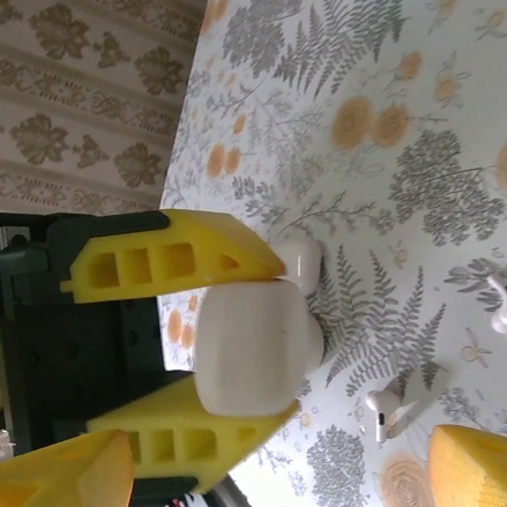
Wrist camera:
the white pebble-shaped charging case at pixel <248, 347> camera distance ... 12 centimetres.
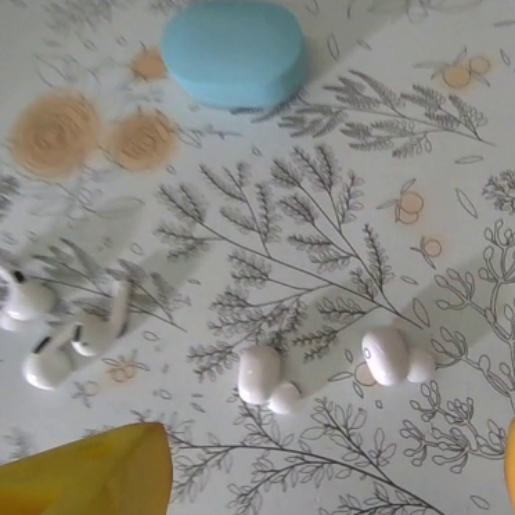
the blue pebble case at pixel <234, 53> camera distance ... 21 centimetres.
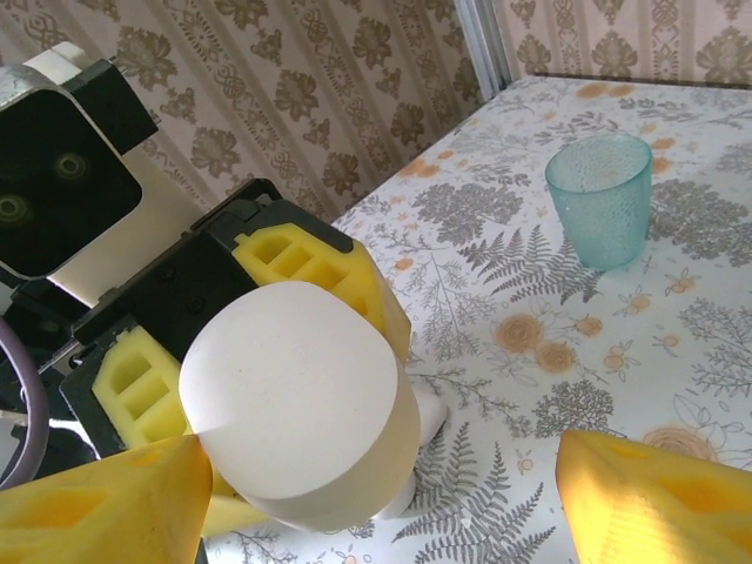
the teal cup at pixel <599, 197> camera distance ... 34 centimetres.
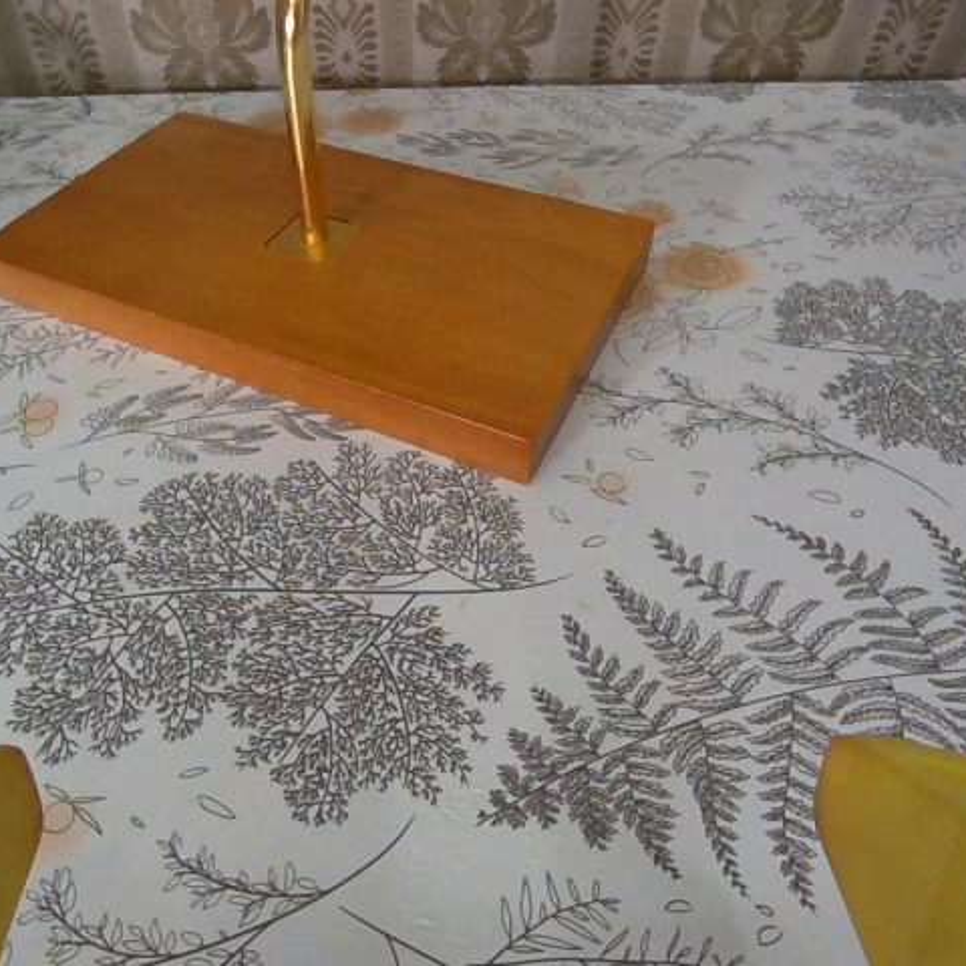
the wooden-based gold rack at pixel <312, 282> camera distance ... 26 centimetres.
